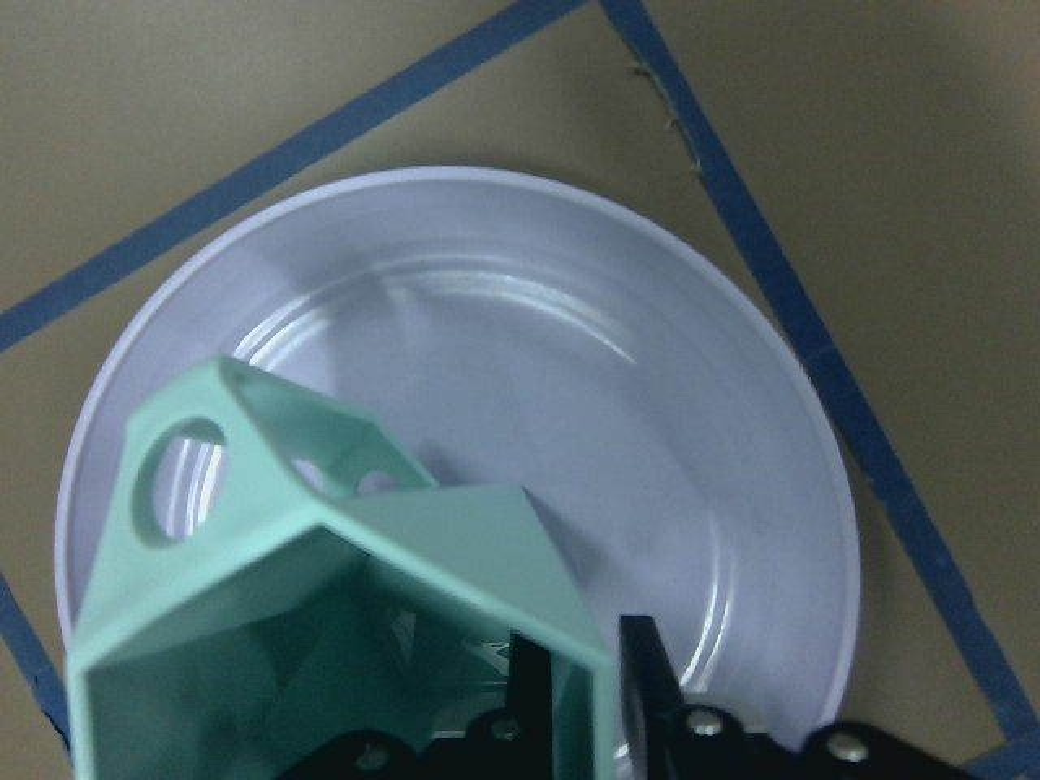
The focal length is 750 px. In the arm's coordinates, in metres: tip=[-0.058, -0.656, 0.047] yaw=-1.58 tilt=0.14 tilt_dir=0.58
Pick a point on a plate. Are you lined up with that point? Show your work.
Plate: at (537, 337)
Spot straight below the gripper: (582, 663)
Offset right in the image ≈ -0.011 m
Offset up in the image ≈ 0.073 m
Image right, in the arm's axes = (cos(yaw), sin(yaw)) = (cos(-1.58), sin(-1.58)) = (-0.009, -1.000)
Image up, in the arm's axes = (-sin(yaw), cos(yaw)) = (1.000, -0.009)
Move = offset right · image right + offset up · image up = -0.011 · (-0.009, -1.000) + 0.073 · (1.000, -0.009) = (0.073, 0.010) m
Target = tip + move = (-0.058, -0.656) + (0.073, 0.010) = (0.015, -0.646) m
Distance to move = √(0.073² + 0.010²) = 0.074 m
Lined up (within 0.02 m)? 0.074 ≥ 0.02, so no
